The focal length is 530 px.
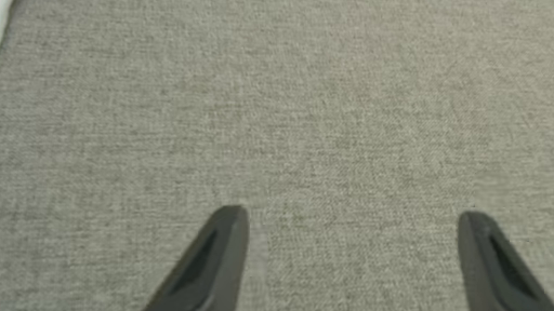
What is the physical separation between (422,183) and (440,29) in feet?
0.269

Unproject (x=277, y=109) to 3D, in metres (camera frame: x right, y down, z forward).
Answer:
(0.000, -0.013, 0.159)

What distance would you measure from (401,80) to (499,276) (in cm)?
10.4

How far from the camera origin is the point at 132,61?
0.166 metres

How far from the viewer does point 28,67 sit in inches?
6.26

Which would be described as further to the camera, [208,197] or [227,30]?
[227,30]

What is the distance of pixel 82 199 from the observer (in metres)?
0.130

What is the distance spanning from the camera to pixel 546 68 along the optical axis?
0.192 metres

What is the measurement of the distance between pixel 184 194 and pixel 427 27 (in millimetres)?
120

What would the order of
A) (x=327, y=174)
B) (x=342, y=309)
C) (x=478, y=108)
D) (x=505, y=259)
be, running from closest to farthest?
(x=505, y=259) → (x=342, y=309) → (x=327, y=174) → (x=478, y=108)

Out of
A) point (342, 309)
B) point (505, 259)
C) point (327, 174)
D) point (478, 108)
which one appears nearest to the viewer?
point (505, 259)

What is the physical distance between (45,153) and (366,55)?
0.343 ft

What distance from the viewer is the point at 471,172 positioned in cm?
15.1

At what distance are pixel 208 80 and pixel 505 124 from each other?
9.6cm

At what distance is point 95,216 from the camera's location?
12.7 cm

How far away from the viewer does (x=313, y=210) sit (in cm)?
13.6

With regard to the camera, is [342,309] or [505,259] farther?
[342,309]

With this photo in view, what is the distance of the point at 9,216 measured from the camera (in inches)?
4.92

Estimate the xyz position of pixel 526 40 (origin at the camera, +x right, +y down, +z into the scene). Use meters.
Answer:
(0.099, -0.046, 0.205)

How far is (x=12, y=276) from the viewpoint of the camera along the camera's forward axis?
0.116 metres

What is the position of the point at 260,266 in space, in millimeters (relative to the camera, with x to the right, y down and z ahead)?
(-4, 26, 123)

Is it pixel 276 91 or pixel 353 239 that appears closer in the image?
pixel 353 239

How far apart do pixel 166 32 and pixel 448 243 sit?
0.364 ft
